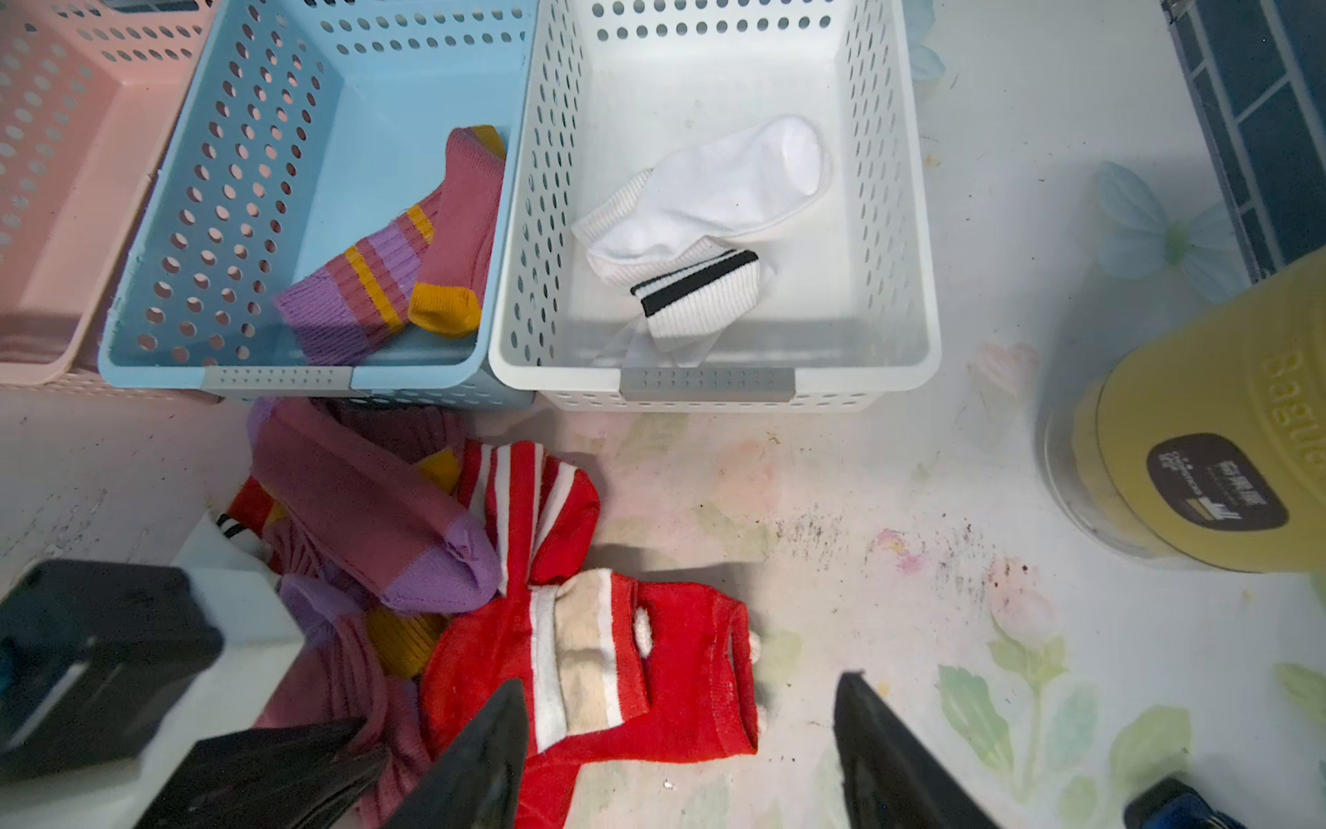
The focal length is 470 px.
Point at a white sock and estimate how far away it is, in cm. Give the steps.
Location: (725, 188)
Opposite edges: (589, 260), (818, 139)
Size in the image = √((818 - 589)² + (260 - 139)²) = 259 px
True size ≈ 18.2 cm
Distance = focal length × true size / size in the image = 470 × 18.2 / 259 = 33.0 cm
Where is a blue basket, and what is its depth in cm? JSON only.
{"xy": [329, 99], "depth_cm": 37.2}
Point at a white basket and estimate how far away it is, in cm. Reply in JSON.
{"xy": [656, 76], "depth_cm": 36.4}
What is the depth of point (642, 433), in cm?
30.0
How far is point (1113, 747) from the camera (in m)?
0.239
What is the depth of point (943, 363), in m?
0.296
